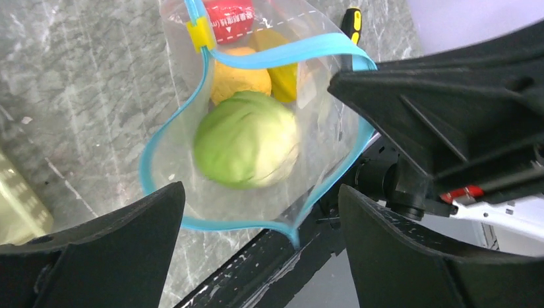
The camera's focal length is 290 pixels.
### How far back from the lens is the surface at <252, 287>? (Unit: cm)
Roughly 39.2 cm.

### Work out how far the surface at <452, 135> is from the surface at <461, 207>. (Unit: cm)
It's about 25.8 cm.

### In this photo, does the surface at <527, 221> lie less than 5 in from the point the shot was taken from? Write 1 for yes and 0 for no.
0

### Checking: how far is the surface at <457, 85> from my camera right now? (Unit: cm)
Depth: 12.4 cm.

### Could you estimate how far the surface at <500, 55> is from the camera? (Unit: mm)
Roughly 123 mm from the viewpoint.

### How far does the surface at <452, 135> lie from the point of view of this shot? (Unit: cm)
Roughly 14.4 cm.

